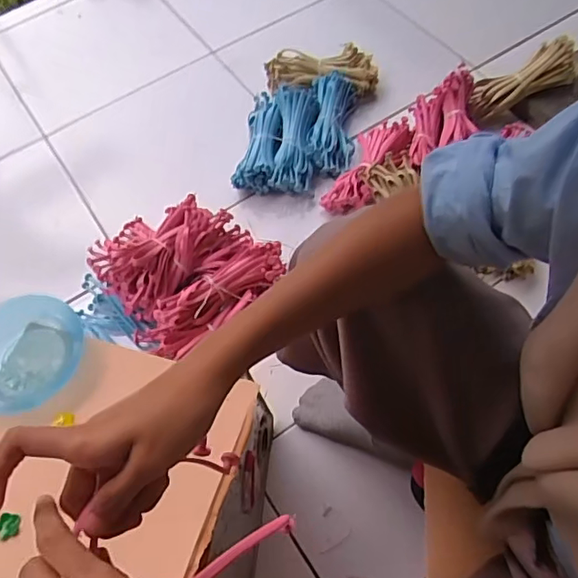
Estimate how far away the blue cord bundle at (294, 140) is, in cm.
94.2
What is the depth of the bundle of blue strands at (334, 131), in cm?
97.2
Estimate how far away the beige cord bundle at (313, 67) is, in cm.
102.7
